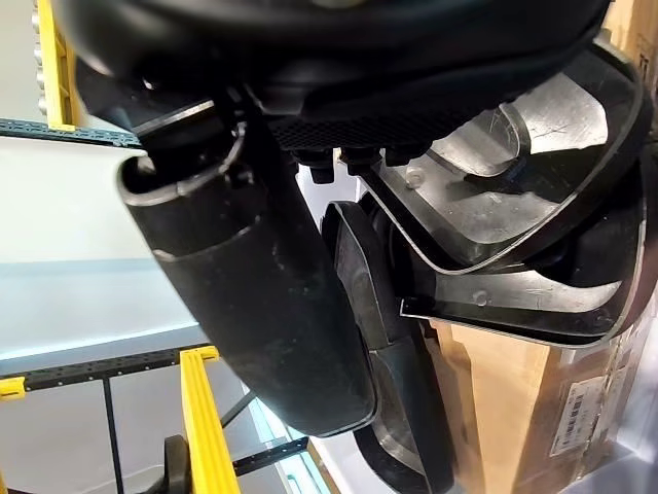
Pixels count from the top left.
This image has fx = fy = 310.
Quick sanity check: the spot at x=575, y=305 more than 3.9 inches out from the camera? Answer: yes
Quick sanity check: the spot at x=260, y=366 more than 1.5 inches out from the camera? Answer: yes
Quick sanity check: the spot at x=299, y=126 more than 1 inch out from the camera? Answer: yes
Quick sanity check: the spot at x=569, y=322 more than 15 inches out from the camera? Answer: no
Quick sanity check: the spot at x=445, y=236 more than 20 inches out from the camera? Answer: no
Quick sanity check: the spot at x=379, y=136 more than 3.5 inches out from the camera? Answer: no
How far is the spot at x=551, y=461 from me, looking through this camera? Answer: 10.4 inches
